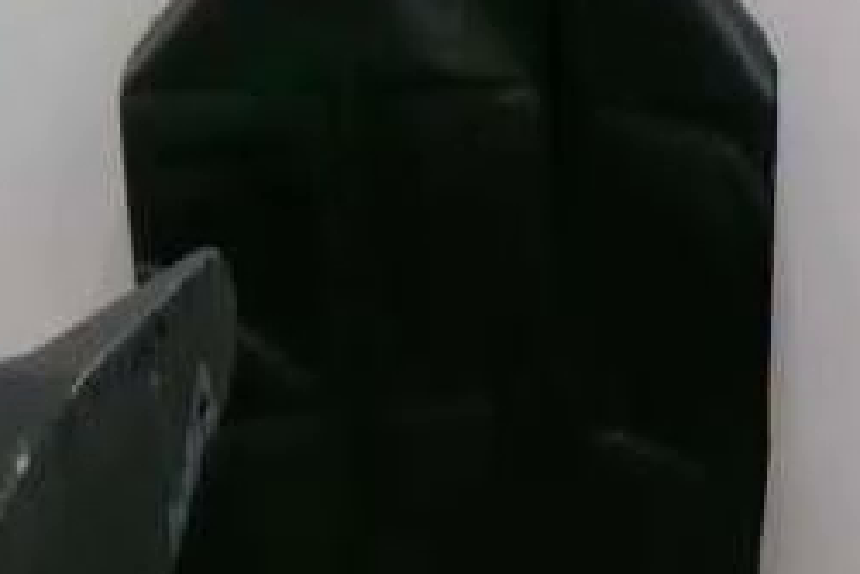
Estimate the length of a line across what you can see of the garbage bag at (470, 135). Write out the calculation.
Real span ≈ 28.7 cm
Edge pixels: (121, 125), (771, 144)
Apparent span = √((771 − 121)² + (144 − 125)²) = 650 px
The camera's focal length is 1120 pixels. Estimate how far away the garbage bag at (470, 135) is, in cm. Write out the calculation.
Depth = focal length × real span / apparent span = 1120 × 28.7 / 650 = 49.5 cm
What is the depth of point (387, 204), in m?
0.514
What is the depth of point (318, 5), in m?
0.493
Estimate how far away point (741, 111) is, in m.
0.466
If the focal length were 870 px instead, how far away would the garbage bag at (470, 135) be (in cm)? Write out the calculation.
Depth = focal length × real span / apparent span = 870 × 28.7 / 650 = 38.4 cm
